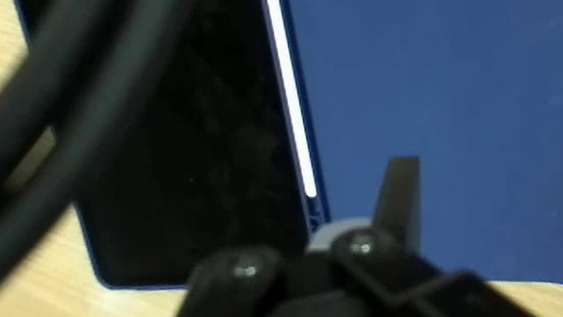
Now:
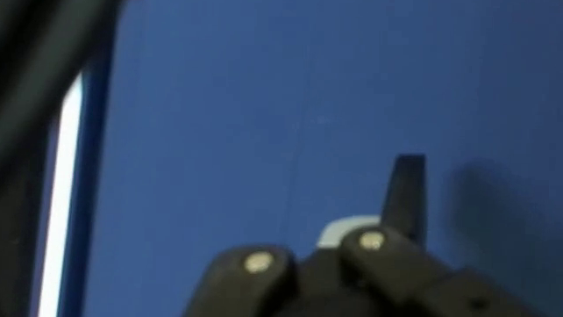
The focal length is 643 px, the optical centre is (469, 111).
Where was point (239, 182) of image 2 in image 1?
[370, 24]
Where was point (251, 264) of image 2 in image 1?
on the gripper
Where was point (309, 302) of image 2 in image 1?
on the gripper
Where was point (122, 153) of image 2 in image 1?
[306, 32]
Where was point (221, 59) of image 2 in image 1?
out of view
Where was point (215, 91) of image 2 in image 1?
out of view
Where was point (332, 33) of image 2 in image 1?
out of view
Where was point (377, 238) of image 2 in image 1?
on the gripper
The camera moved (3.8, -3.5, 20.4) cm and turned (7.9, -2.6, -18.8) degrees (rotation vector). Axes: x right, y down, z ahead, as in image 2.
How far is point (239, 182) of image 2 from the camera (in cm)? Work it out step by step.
Match in image 1: (370, 24)
Lens distortion: small
Corrected for the turn = (370, 24) rotated by (-7.9, 2.6, 18.8) degrees = (419, 90)
Shift in x = 419 - 239 = 180 px
Pixels from centre = 419 - 469 = -50 px
Depth = (focal length * move right - pixels from centre * move ahead) / shift = (643 * 3.8 - (-50) * 20.4) / 180 = (2443.4 - (-1020)) / 180 = 3463.4 / 180 = 19.2 cm
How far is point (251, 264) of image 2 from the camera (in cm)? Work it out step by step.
Match in image 1: it moves with the camera, so can't triangulate
Depth by eye: about 10.7 cm
